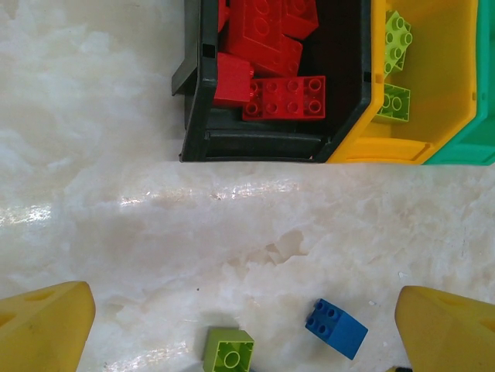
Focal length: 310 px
For someone facing the lens head-on, which arm, left or right, could reach the orange bin at (456,93) without crossing their body?
Answer: Left.
If a robot misplaced the lime cube at (228,350) onto the blue cube at (336,329)'s location, which direction in the image fixes it, left or right?
Answer: Left.
If a robot used the lime cube at (228,350)'s position as its estimate of where the blue cube at (336,329) is, which way would that estimate be off in the image, left or right?
Answer: Left.
